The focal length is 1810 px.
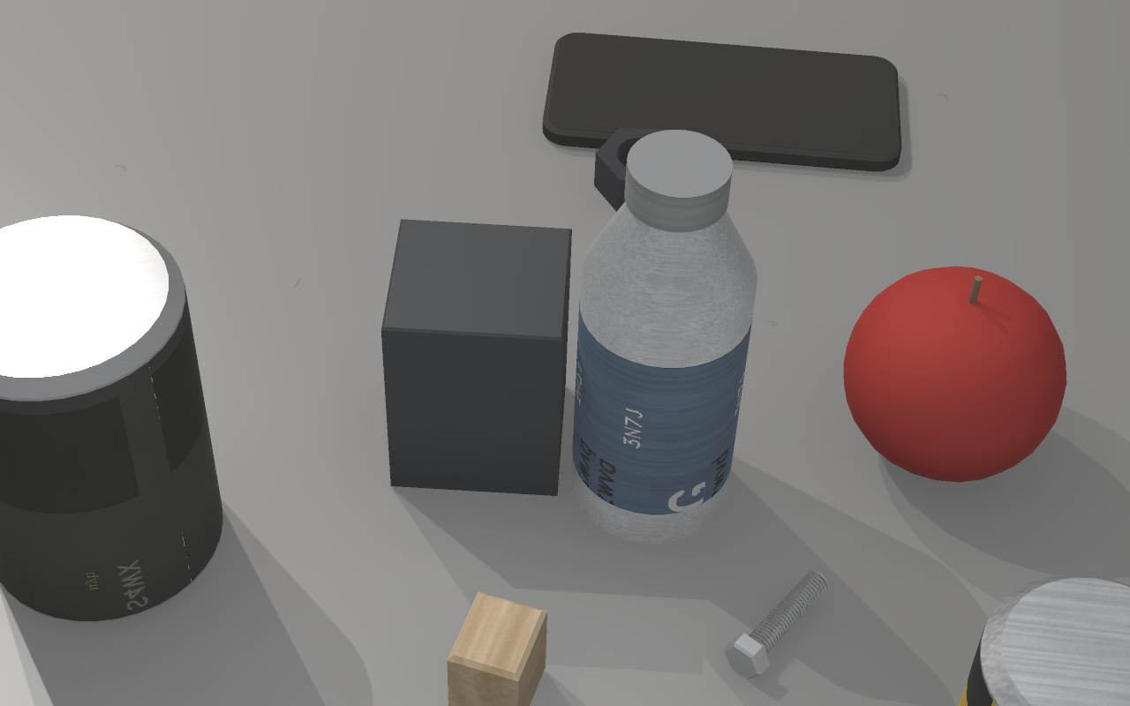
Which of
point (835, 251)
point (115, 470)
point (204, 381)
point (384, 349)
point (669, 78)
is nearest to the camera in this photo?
point (115, 470)

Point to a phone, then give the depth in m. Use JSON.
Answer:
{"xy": [728, 99], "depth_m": 0.747}

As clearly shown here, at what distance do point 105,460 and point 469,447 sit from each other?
12.6 centimetres

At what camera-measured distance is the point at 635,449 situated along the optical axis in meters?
0.56

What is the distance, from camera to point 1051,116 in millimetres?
759

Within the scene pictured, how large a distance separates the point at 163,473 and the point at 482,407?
104 mm

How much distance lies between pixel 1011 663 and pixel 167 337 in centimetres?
24.5

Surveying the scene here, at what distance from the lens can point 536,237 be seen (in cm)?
58.5

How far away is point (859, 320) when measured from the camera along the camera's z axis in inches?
23.80

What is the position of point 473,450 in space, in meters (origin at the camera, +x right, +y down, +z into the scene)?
(-0.030, 0.032, 0.592)

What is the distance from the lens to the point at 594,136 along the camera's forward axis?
0.73 meters

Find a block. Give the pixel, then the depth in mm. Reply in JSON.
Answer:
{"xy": [477, 356], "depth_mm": 560}

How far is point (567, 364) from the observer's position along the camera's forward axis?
65.0 centimetres

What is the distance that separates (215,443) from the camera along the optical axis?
0.62 m

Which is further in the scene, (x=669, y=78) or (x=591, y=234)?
(x=669, y=78)

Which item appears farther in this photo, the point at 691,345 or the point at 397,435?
the point at 397,435

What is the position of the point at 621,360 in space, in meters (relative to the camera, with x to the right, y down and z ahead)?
(0.017, 0.002, 0.538)

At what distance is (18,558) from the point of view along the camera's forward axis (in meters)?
0.54

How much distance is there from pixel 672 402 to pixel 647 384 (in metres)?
0.01
